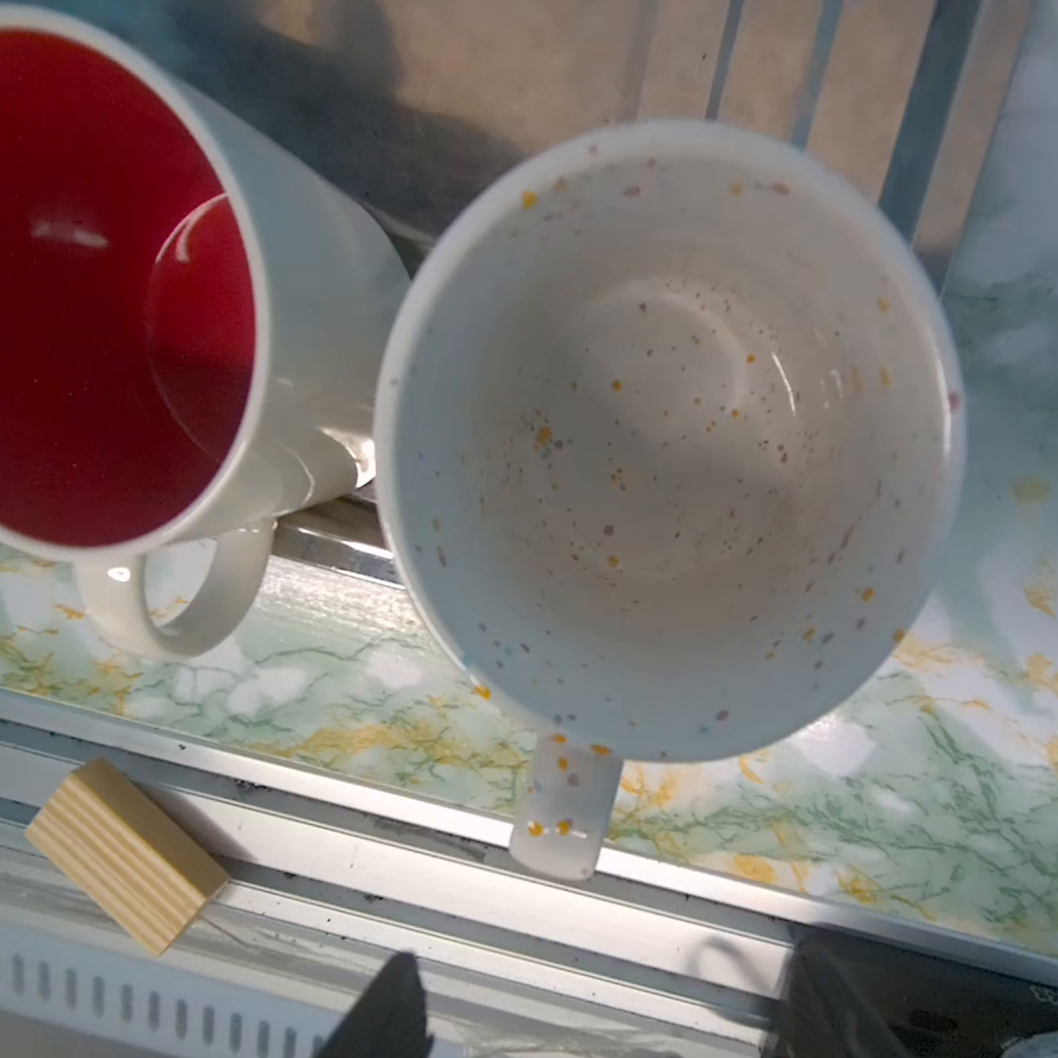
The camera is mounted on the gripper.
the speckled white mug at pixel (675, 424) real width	87 mm
